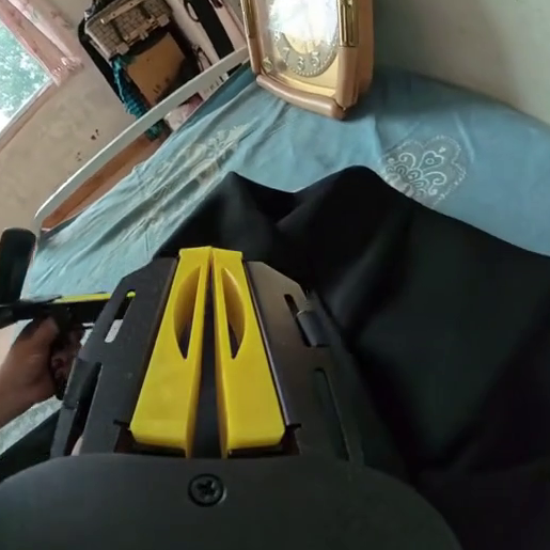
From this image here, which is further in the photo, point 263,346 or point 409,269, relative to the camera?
point 409,269

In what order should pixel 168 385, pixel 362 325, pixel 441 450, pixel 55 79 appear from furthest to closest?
pixel 55 79, pixel 362 325, pixel 441 450, pixel 168 385

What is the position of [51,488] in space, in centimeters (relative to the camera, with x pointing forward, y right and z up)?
(3.6, -3.8, -4.1)

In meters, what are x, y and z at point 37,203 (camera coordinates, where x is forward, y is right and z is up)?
(2.511, -2.552, 0.779)

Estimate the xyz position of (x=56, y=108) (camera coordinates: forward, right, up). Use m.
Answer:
(2.049, -2.013, 1.607)

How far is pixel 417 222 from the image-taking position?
10.49 inches

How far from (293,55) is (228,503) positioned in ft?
2.31

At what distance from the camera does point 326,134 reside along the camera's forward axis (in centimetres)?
46.7

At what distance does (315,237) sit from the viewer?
27.8 centimetres

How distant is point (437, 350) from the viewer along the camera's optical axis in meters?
0.19

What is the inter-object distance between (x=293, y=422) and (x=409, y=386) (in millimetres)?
158

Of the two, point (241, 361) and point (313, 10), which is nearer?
point (241, 361)

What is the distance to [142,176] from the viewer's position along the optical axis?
0.70 m

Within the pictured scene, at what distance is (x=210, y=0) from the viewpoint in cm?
64.0

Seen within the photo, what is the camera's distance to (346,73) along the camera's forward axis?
38.7 centimetres

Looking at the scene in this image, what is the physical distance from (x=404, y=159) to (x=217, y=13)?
2.592 feet

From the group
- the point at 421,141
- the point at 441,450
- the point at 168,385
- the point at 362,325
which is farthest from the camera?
the point at 421,141

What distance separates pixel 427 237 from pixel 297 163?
0.871 feet

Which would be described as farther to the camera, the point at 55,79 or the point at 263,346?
the point at 55,79

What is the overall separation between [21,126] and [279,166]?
10.319 feet

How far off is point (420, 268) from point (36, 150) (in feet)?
11.14

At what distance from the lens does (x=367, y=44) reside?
369 millimetres

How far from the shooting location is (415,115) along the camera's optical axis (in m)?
0.39
